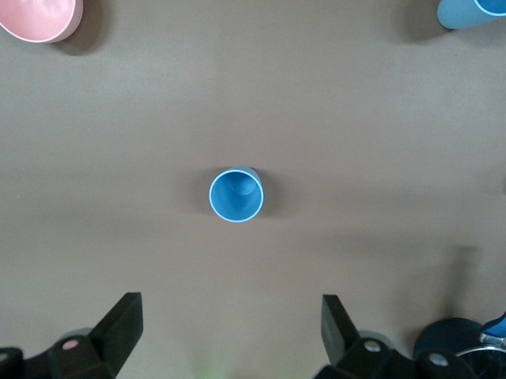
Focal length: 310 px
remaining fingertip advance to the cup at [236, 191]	38.5 cm
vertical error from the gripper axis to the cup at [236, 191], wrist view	up by 1.4 cm
